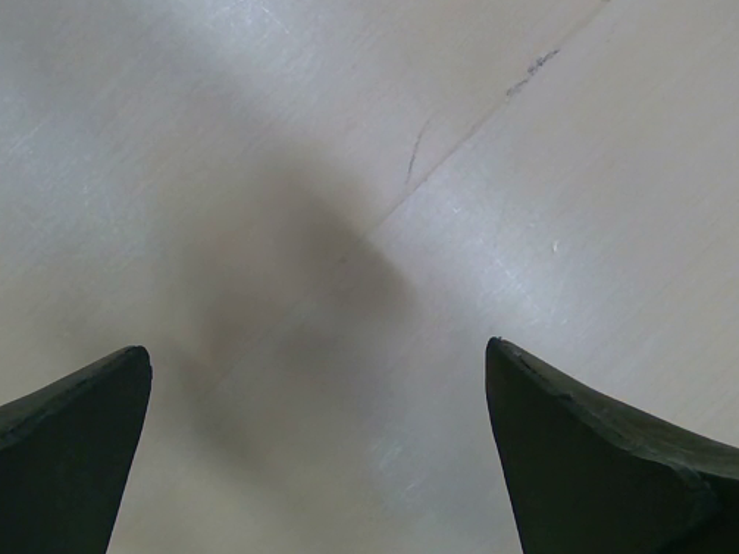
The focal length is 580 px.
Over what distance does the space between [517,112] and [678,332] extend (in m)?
0.096

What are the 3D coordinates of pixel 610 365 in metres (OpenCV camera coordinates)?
(0.083, 0.030, 0.203)

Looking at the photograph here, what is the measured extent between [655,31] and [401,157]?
0.087 m

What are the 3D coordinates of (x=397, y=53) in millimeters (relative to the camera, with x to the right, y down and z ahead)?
(8, -65, 170)

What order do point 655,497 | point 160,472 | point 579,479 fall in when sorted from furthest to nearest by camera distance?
point 160,472 > point 579,479 > point 655,497

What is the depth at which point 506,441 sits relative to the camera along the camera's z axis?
13.4cm

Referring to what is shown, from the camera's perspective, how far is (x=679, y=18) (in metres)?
0.181

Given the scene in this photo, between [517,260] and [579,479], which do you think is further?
[517,260]

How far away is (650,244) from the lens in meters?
0.196

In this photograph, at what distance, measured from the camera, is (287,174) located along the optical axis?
172 mm

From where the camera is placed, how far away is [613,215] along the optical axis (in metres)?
0.192

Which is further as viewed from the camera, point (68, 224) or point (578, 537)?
point (68, 224)

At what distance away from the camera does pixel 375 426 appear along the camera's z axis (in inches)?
7.66

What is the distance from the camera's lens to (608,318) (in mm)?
200

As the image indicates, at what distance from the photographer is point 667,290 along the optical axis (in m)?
0.201

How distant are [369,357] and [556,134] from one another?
91mm

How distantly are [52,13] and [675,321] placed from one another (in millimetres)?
216

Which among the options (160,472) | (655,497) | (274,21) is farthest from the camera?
(160,472)

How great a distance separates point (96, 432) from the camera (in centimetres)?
11.2

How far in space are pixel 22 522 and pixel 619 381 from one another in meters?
0.184

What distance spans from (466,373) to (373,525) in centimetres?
6.3

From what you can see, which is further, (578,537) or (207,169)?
(207,169)

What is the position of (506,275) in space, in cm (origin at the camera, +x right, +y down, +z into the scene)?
(4.4, 0.0, 19.0)
